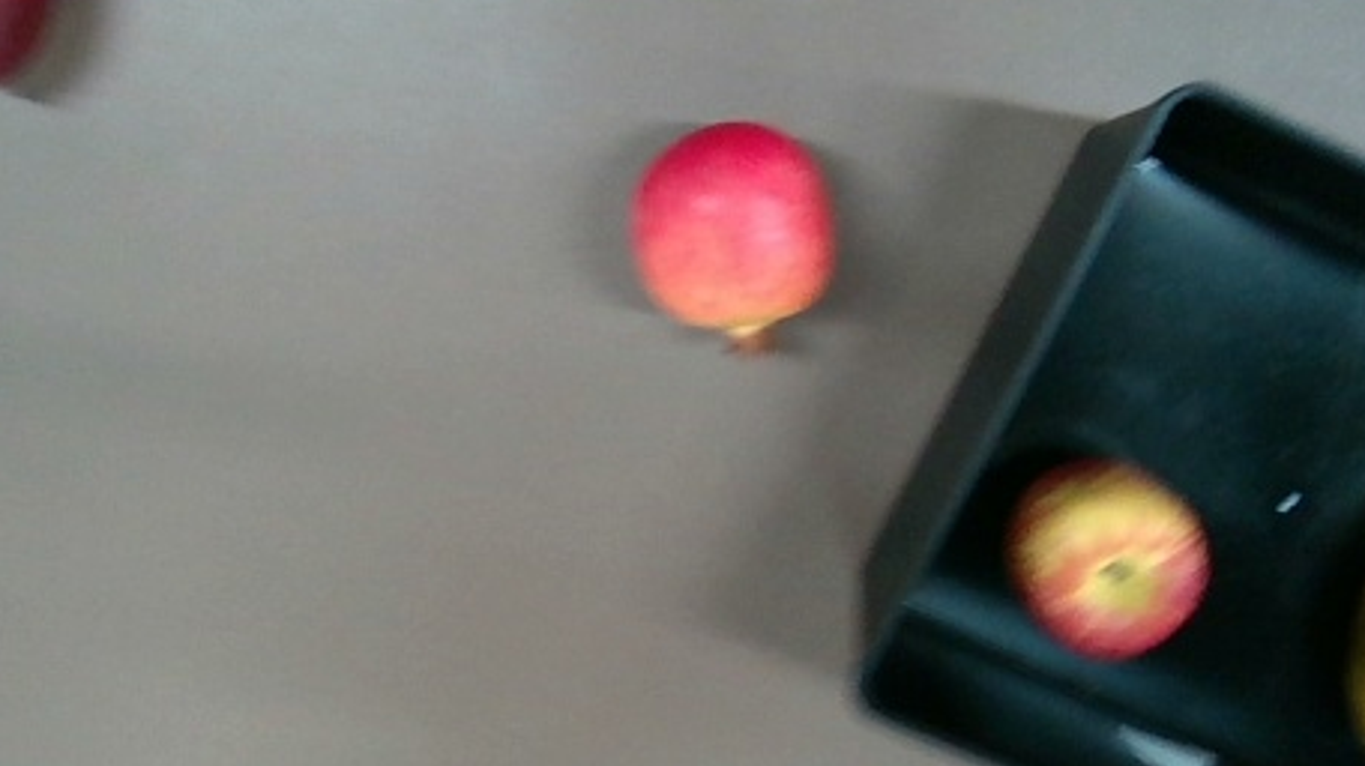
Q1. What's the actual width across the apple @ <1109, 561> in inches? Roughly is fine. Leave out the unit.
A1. 3

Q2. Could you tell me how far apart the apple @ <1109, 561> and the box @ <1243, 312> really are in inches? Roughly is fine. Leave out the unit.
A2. 5

